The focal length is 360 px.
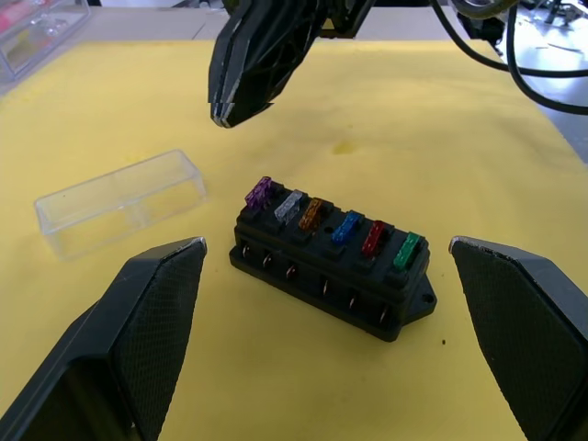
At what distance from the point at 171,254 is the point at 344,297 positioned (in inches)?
3.77

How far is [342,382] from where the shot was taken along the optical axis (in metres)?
0.143

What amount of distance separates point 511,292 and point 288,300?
113mm

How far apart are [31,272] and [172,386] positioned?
16.1cm

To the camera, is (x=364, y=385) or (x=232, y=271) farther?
(x=232, y=271)

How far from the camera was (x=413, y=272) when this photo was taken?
151 millimetres

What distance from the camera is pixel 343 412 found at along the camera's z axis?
5.29 inches

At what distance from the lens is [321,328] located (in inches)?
6.40

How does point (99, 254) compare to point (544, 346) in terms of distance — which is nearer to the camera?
point (544, 346)

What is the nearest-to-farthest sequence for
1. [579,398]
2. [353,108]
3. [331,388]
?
1. [579,398]
2. [331,388]
3. [353,108]

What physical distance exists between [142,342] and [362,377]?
106 millimetres

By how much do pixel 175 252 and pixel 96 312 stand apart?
25mm

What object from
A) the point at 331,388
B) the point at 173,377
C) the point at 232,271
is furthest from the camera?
the point at 232,271

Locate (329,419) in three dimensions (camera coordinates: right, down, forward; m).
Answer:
(0.014, 0.074, 0.133)

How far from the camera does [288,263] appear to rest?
6.65 inches

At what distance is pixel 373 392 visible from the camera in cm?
14.0

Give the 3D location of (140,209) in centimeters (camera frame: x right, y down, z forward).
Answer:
(-9.2, -0.6, 21.9)

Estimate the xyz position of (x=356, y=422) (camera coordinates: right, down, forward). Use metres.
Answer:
(0.023, 0.074, 0.132)

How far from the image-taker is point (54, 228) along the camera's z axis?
7.94 inches

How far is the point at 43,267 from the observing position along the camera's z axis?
0.194m

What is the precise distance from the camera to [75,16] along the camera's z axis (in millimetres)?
575

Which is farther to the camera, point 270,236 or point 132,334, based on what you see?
point 270,236

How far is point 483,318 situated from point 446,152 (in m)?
0.199
